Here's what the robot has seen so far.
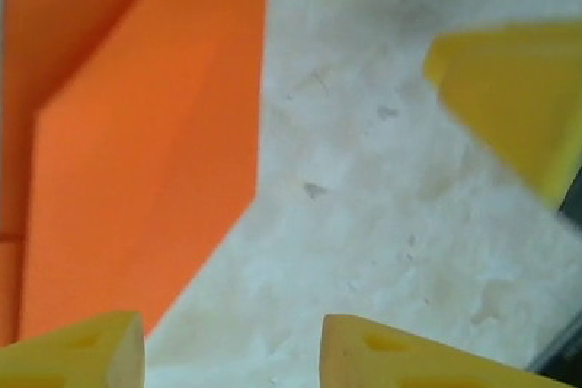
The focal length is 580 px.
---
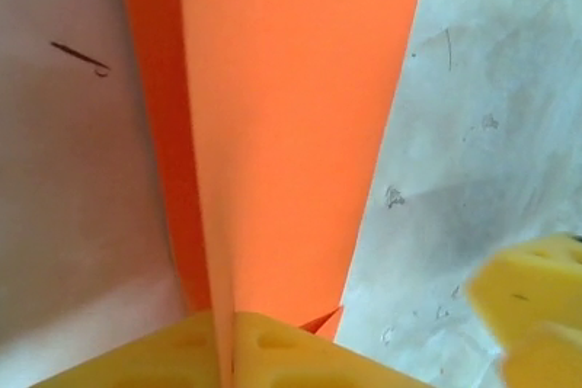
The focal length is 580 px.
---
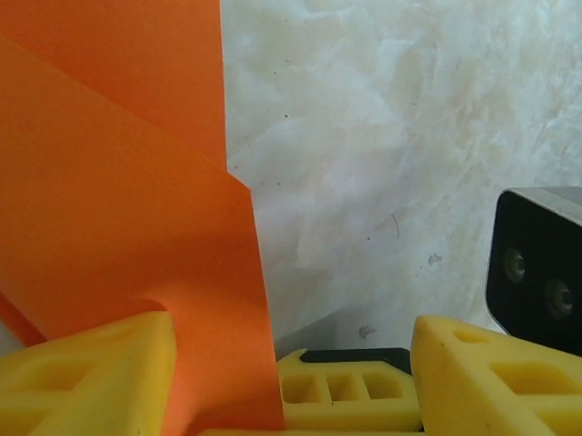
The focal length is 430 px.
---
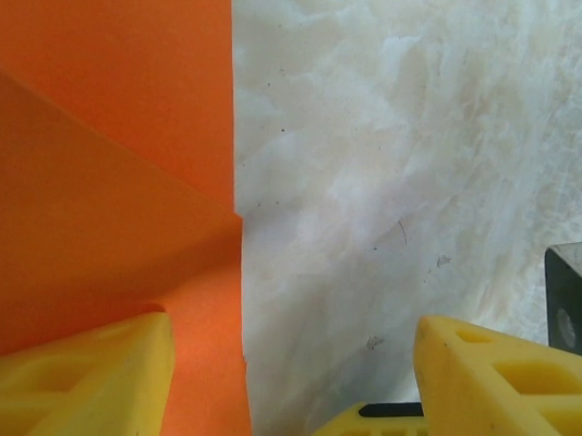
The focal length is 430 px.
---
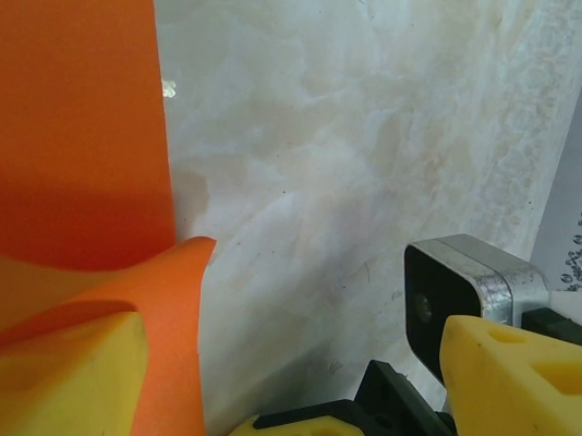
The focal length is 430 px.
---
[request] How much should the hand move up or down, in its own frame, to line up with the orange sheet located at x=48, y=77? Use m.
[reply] It's 0.057 m up.
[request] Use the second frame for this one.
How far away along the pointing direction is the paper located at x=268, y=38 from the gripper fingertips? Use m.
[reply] 0.037 m along the approach axis.
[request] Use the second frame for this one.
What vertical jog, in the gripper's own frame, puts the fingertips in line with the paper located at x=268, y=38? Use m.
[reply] Nudge it 0.040 m up.
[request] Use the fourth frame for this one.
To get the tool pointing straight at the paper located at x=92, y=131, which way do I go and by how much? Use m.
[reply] Go 0.035 m to the left and 0.047 m up.
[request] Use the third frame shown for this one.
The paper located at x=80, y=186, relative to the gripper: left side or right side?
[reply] left
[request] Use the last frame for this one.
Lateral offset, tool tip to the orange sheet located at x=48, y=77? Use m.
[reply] I'd say 0.039 m to the left.
